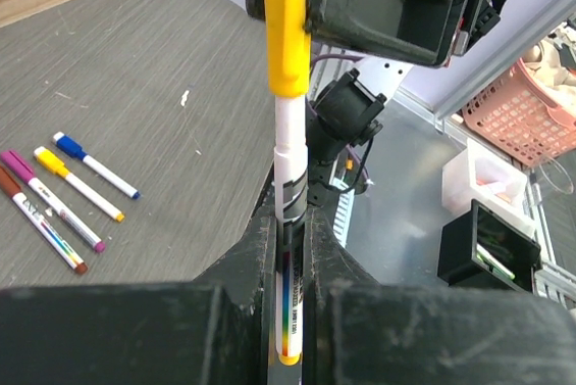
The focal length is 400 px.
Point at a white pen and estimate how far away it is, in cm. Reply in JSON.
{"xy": [44, 155], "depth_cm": 41.1}
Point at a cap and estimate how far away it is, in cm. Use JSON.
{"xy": [10, 157], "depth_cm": 39.5}
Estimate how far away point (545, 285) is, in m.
0.721
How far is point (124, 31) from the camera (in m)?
0.574
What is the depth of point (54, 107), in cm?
45.8
